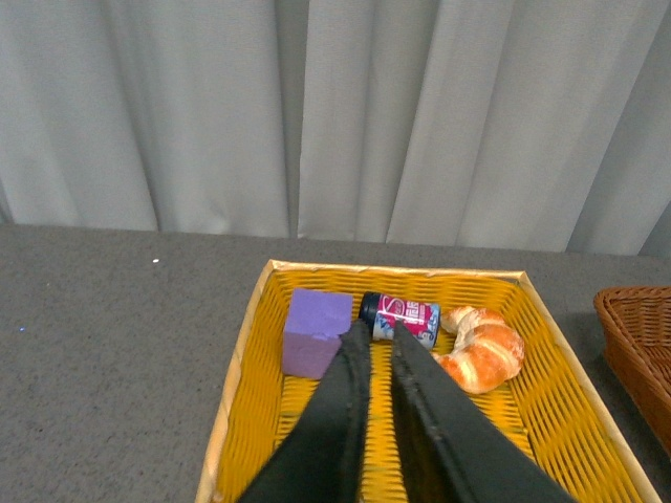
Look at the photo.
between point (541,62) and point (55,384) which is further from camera Point (541,62).
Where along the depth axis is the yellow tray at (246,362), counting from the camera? The depth is 0.344 metres.
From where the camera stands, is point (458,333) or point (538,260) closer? Point (458,333) sits closer.
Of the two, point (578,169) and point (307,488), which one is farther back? The farther one is point (578,169).
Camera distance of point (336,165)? It's roughly 0.508 metres from the lens.
